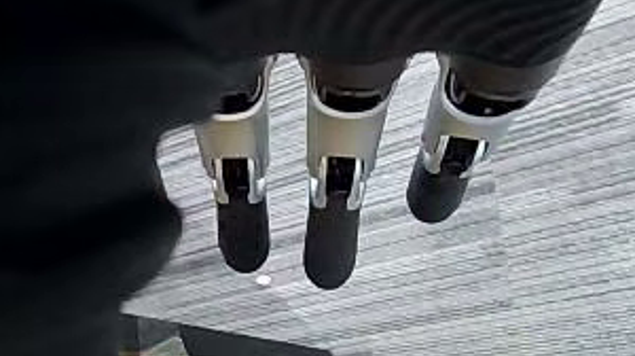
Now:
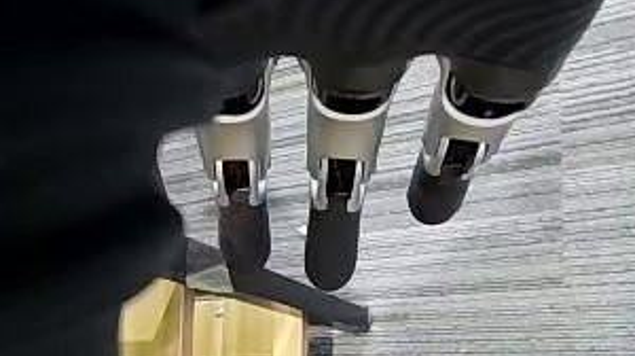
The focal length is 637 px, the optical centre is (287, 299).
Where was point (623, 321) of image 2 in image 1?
[573, 335]
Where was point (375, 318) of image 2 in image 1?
out of view
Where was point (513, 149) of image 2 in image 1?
hidden
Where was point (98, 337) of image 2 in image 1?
on the gripper
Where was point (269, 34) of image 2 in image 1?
on the gripper
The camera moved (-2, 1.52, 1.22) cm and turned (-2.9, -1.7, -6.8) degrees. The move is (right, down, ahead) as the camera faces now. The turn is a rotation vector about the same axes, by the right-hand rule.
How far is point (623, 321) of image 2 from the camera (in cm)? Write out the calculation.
Same point in image 1: (573, 335)
Lens distortion: small
Corrected for the turn = (573, 335) rotated by (2.9, 1.7, 6.8) degrees = (591, 338)
Shift in x = 591 - 623 = -32 px
Pixels from centre = 591 - 287 = 304 px
Depth = (focal length * move right - pixels from centre * move ahead) / shift = (637 * (-2) - 304 * 1.22) / (-32) = (-1274 - 370.88) / (-32) = -1644.88 / (-32) = 51.4 cm
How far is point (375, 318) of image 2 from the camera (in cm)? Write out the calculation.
Same point in image 1: out of view, so can't triangulate
Depth by eye ~ 61.0 cm
